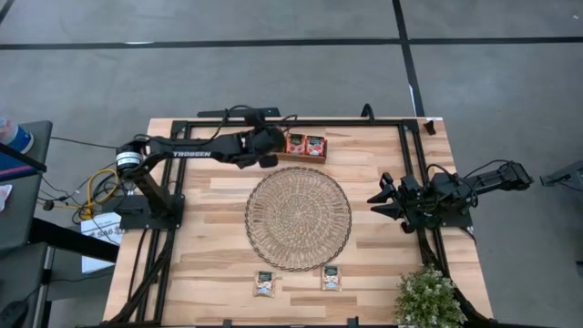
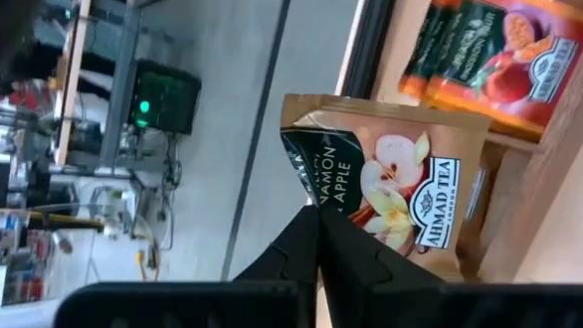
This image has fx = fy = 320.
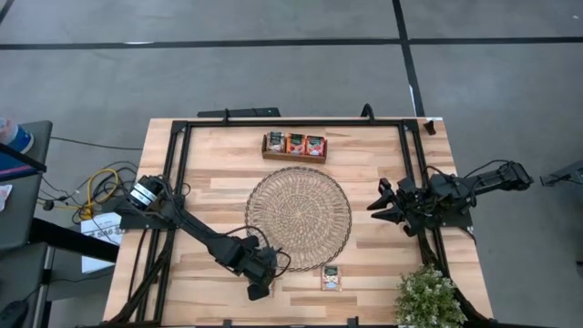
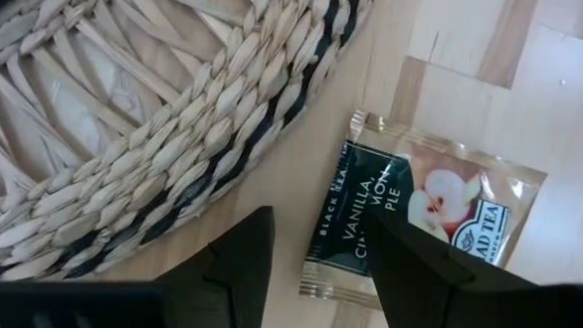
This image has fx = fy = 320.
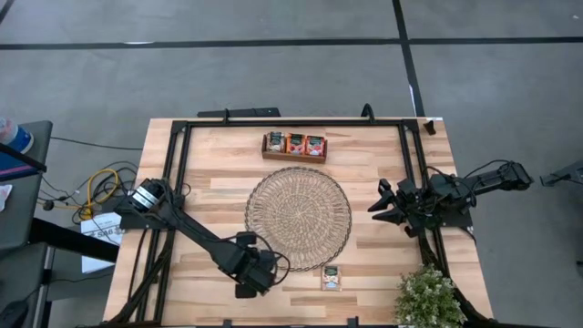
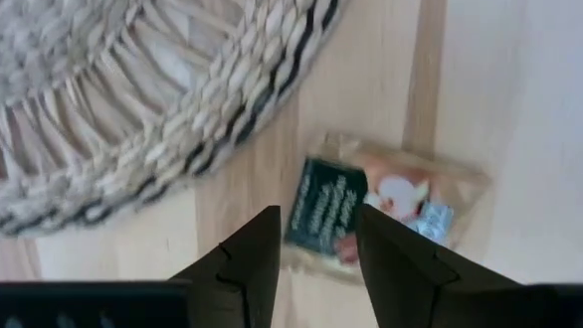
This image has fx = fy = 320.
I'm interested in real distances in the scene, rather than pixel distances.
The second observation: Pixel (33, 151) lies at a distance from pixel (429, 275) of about 3.2m.
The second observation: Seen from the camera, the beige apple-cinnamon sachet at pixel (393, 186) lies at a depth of 0.1m.
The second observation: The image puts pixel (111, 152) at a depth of 2.5m.
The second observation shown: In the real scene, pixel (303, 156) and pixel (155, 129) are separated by 2.5m, point to point.
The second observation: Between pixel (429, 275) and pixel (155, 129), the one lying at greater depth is pixel (155, 129).
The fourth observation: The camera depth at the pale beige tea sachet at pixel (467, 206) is 0.1m.
